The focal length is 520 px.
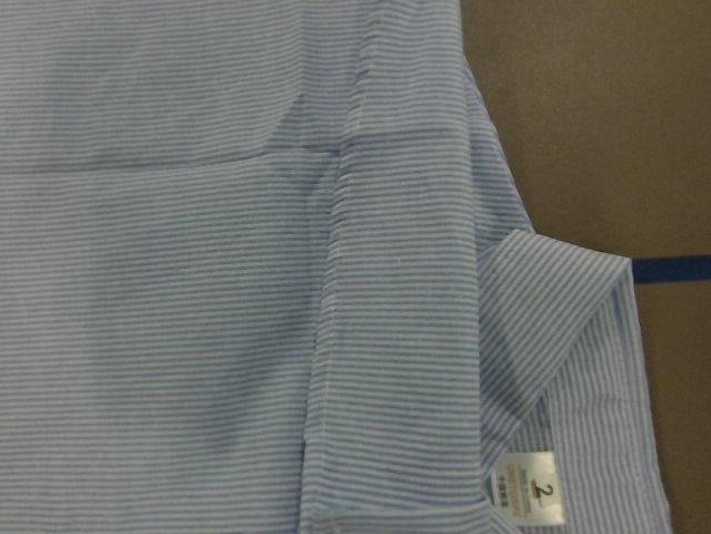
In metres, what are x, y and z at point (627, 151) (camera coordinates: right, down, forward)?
(0.108, -0.046, 0.203)

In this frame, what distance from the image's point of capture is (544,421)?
0.628ft

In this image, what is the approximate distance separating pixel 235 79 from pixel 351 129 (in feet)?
0.20

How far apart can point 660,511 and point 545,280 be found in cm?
9.1

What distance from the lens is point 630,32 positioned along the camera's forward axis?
209mm

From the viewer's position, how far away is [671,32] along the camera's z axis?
20.7cm

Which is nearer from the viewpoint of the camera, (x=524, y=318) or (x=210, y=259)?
(x=524, y=318)

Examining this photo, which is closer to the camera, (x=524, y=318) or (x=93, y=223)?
(x=524, y=318)

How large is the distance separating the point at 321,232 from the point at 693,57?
0.541 ft

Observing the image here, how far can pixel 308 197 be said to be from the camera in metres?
0.21

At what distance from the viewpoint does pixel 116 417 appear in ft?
0.68

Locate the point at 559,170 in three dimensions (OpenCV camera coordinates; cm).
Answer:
(8.2, -3.9, 20.5)

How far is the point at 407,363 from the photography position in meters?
0.18

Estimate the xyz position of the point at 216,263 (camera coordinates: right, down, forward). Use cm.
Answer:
(-5.6, -0.1, 20.9)

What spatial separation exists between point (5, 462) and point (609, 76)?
293 millimetres

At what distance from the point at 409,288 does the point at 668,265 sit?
10.0cm

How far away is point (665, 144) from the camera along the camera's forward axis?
0.661ft

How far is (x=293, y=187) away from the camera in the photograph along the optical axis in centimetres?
21.2

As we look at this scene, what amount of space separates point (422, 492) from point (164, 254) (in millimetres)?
136

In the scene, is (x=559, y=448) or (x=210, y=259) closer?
(x=559, y=448)

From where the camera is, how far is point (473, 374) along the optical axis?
0.18m
